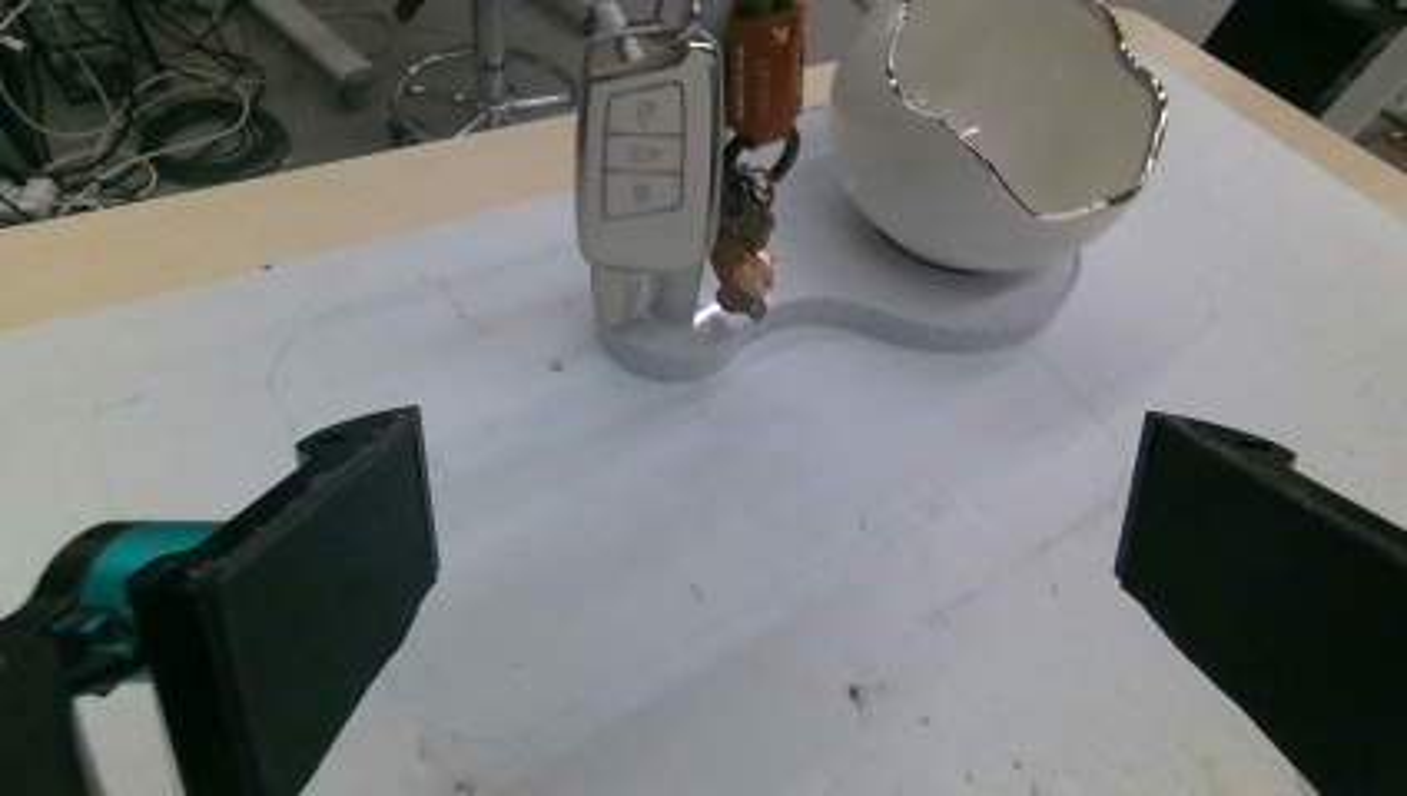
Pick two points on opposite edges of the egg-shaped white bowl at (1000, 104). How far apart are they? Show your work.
True size ≈ 13.6 cm
Edge pixels: (831, 135), (1163, 135)
Size in pixels = 1163 − 831 = 332 px
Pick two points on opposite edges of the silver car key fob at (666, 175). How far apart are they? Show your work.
True size ≈ 3.9 cm
Edge pixels: (579, 175), (718, 175)
Size in pixels = 718 − 579 = 139 px
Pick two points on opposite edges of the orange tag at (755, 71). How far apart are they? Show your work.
True size ≈ 2.0 cm
Edge pixels: (727, 71), (800, 73)
Size in pixels = √((800 − 727)² + (73 − 71)²) = 73 px
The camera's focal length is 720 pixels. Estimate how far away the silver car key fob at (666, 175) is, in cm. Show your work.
Depth = focal length × true size / size in pixels = 720 × 3.9 / 139 = 20.2 cm
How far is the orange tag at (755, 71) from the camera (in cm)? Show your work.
Depth = focal length × true size / size in pixels = 720 × 2.0 / 73 = 19.7 cm
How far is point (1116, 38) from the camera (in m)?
0.307
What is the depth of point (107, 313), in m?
0.259
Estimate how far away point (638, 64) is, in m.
0.185
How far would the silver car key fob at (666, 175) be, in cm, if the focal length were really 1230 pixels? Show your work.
Depth = focal length × true size / size in pixels = 1230 × 3.9 / 139 = 34.5 cm
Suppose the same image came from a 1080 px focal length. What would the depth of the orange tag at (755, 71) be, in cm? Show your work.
Depth = focal length × true size / size in pixels = 1080 × 2.0 / 73 = 29.6 cm
